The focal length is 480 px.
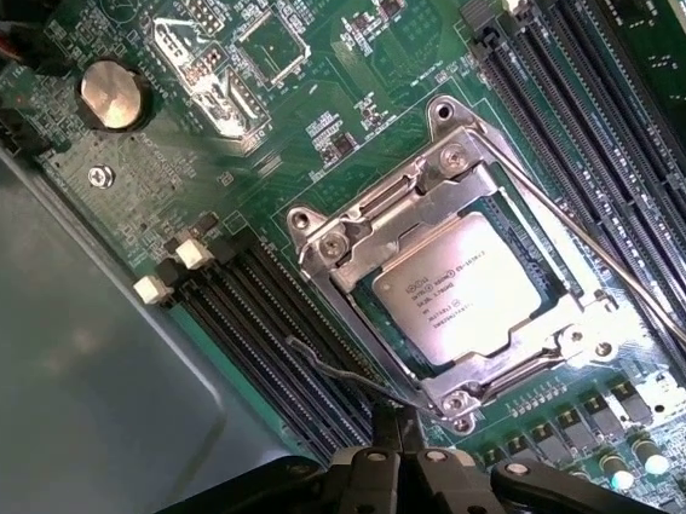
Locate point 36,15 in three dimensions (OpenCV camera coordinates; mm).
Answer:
(-95, -75, 153)

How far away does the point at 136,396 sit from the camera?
0.148 m

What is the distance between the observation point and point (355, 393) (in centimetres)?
17.3

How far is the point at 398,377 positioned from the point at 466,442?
0.121 feet

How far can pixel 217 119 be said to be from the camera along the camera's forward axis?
154mm

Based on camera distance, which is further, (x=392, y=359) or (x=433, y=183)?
(x=392, y=359)

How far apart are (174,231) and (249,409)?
7.3 cm

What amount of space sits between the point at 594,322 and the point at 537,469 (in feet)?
0.235

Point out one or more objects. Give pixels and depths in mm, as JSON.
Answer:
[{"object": "thin retention lever", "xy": [639, 290], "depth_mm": 145}, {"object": "cpu", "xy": [473, 299], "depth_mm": 150}]

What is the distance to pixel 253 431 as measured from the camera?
18.0 cm

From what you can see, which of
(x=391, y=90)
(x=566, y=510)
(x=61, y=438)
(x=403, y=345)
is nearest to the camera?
(x=566, y=510)

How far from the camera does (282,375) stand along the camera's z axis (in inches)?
6.84

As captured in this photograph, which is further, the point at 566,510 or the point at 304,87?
the point at 304,87

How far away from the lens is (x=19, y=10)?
15.1 cm

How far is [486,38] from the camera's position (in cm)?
12.2

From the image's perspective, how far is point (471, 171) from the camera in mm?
139

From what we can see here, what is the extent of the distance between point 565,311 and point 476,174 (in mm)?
53

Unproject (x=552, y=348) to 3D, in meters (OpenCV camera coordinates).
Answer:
(0.069, 0.030, 0.153)
